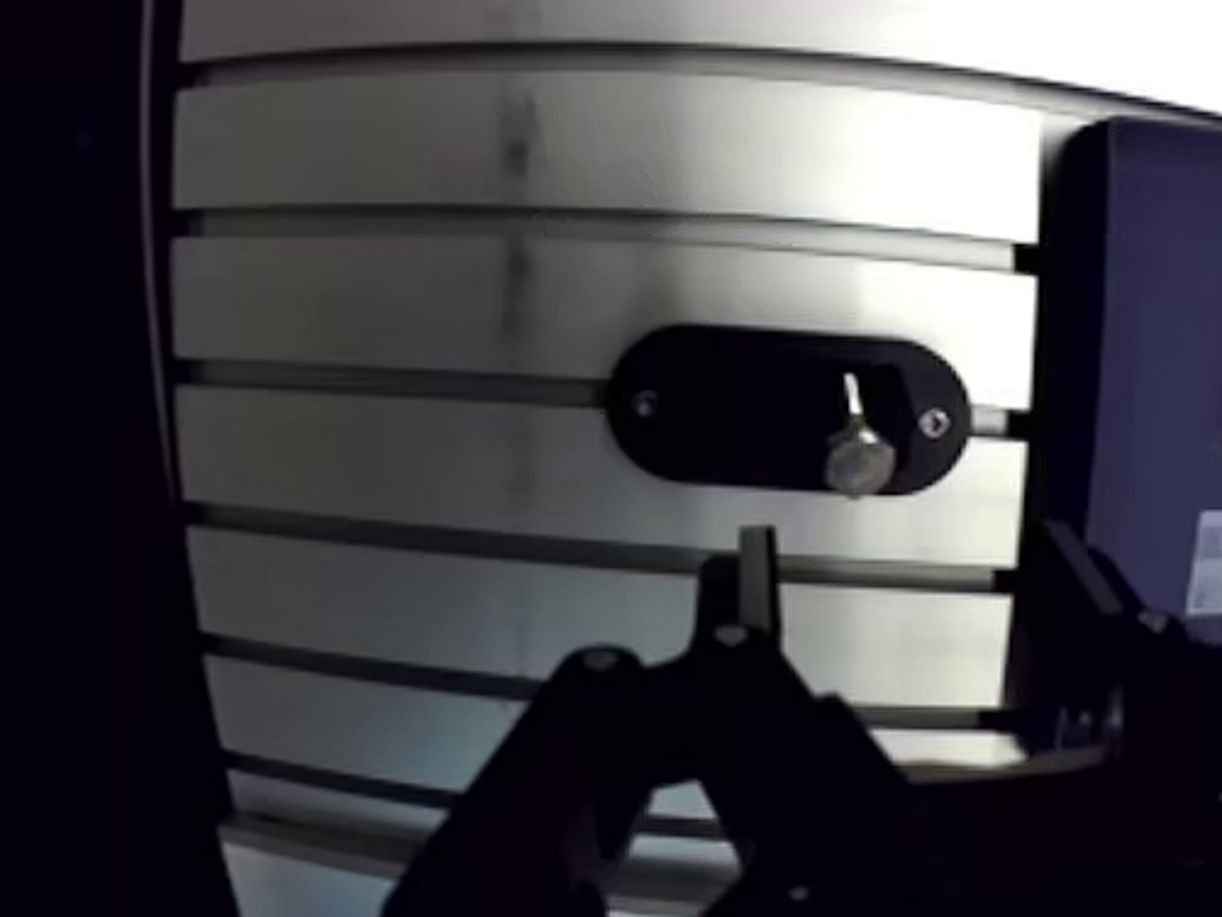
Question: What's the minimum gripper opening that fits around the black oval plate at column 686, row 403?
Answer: The black oval plate at column 686, row 403 has a width of 4.5 cm.

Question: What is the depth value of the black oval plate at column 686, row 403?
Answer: Seen from the camera, the black oval plate at column 686, row 403 lies at a depth of 26.1 cm.

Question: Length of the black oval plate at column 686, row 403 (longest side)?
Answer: The length of the black oval plate at column 686, row 403 is about 10.8 cm.

